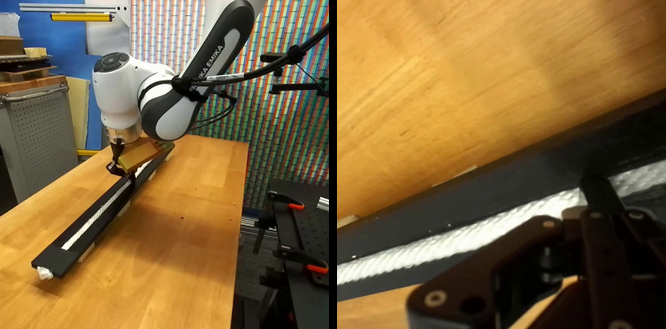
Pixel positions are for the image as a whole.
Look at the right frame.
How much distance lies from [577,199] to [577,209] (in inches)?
1.06

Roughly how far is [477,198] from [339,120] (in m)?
0.154

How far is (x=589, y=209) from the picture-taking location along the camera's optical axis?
0.428 feet

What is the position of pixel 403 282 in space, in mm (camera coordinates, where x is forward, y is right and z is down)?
(284, -80, 97)

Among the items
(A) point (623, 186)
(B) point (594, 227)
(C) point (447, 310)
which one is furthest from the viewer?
(A) point (623, 186)

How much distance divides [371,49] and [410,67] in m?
0.028

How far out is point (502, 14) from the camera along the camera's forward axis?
7.45 inches

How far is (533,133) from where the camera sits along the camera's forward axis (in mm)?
227

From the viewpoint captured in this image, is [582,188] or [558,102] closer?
[582,188]

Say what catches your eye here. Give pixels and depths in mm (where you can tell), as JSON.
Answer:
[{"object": "white rope", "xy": [440, 246]}, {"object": "black bar", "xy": [517, 183], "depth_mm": 183}]

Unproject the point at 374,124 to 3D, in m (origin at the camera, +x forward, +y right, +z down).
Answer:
(0.275, -0.099, -0.031)

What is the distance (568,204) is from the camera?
0.177 meters

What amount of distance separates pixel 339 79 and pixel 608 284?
0.248 meters

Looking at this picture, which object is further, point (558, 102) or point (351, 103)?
point (351, 103)

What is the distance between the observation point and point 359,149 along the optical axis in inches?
11.73

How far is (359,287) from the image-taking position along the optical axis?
31.1 cm

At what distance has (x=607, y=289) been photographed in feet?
0.256

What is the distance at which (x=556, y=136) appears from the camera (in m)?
0.169
